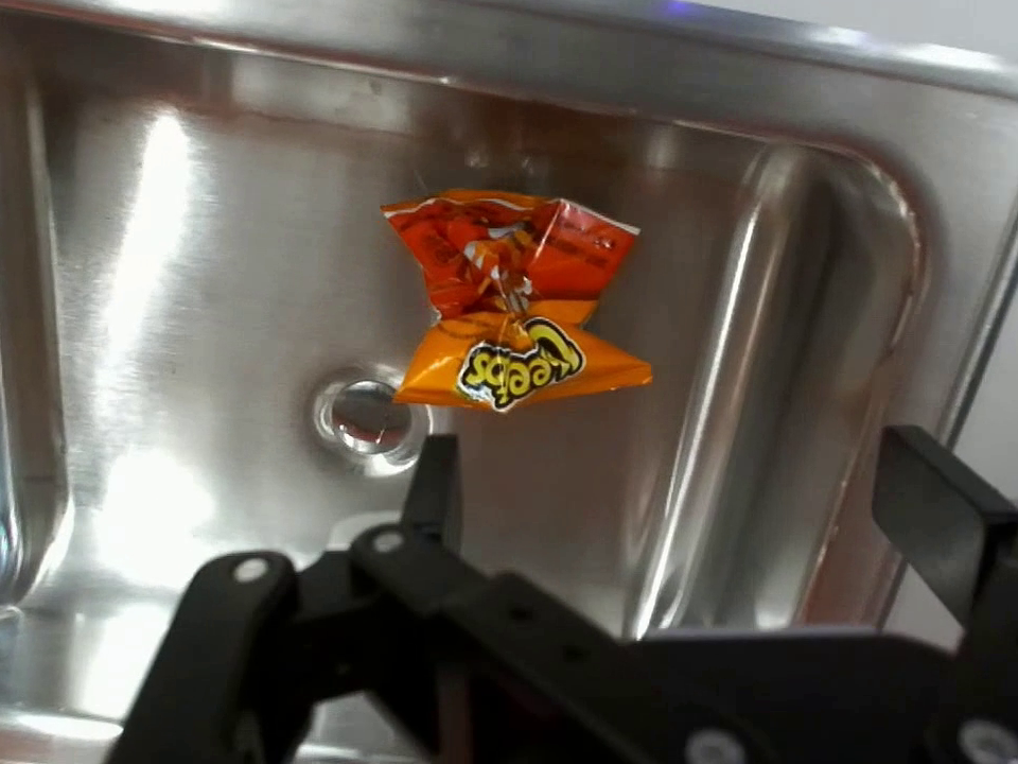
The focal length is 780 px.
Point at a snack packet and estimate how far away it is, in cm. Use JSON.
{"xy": [518, 253], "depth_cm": 34.2}
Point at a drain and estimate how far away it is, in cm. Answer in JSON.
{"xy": [371, 428], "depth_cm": 42.1}
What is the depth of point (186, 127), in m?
0.370
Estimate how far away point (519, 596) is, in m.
0.095
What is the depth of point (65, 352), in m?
0.410
